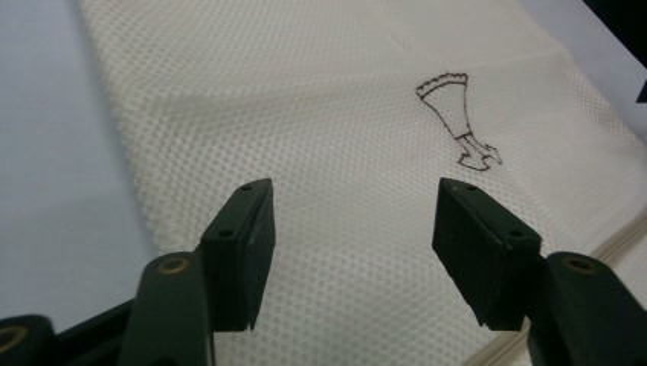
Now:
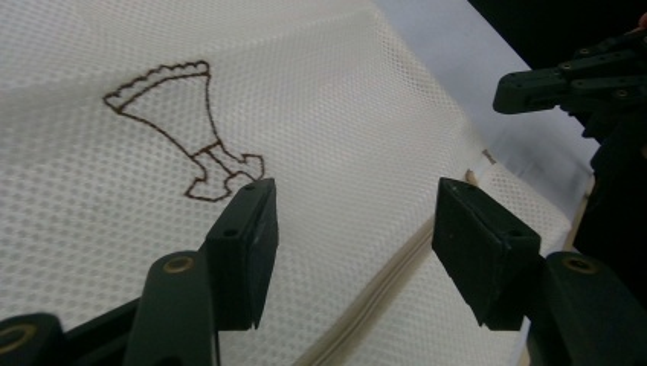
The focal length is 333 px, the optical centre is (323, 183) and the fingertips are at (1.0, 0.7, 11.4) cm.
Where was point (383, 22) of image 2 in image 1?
[572, 64]
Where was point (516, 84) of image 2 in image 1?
out of view
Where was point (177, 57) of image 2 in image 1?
[453, 68]
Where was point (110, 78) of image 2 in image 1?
[420, 76]
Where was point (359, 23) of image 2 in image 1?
[556, 62]
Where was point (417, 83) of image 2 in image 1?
[601, 116]
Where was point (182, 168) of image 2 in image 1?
[453, 145]
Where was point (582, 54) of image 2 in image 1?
out of view
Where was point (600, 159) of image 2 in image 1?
out of view
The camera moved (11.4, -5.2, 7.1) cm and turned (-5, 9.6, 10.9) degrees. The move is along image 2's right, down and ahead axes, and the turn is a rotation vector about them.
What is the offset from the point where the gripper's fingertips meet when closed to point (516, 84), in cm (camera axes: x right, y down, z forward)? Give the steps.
In image 1: out of view, so can't triangulate
Estimated depth ≈ 22.2 cm
Right of the camera ≈ 13.0 cm
Down from the camera ≈ -6.7 cm
From the fingertips = (right, down, depth) − fingertips = (13.0, -6.7, 22.2) − (1.0, 0.7, 11.4) = (12.0, -7.4, 10.8) cm
Is that point where the fingertips would close? no
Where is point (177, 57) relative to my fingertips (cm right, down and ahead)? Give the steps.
In image 1: (453, 68)
Lens distortion: small
Without the rotation = (453, 68) rotated by (5, -9.6, -10.9) degrees = (370, 23)
Parallax in x = 370 − 177 = 193 px
Pixels from centre = 370 − 323 = 47 px
Depth = (focal length × move right − pixels from centre × move ahead) ÷ parallax = (333 × 11.4 − 47 × 7.1) ÷ 193 = (3796.2 − 333.7) ÷ 193 = 3462.5 ÷ 193 = 17.9 cm
Right of the camera = (x − centre x) × depth ÷ focal length = (177 − 323) × 17.9 ÷ 333 = -7.8 cm
Down from the camera = (y − centre y) × depth ÷ focal length = (57 − 183) × 17.9 ÷ 333 = -6.8 cm
From the fingertips = (right, down, depth) − fingertips = (-7.8, -6.8, 17.9) − (1.0, 0.7, 11.4) = (-8.8, -7.5, 6.5) cm
Is that point where the fingertips would close? no
